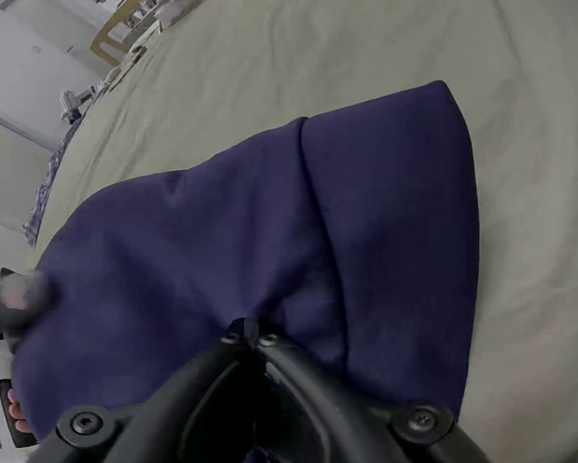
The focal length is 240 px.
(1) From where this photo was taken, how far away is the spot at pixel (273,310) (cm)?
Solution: 10.2 centimetres
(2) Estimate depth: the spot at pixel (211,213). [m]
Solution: 0.124 metres
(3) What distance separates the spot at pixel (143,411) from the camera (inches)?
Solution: 1.9 inches
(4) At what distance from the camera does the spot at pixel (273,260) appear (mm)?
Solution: 103 millimetres
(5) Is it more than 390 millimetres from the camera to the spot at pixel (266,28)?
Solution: nope
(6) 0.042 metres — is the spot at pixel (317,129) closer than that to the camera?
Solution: nope
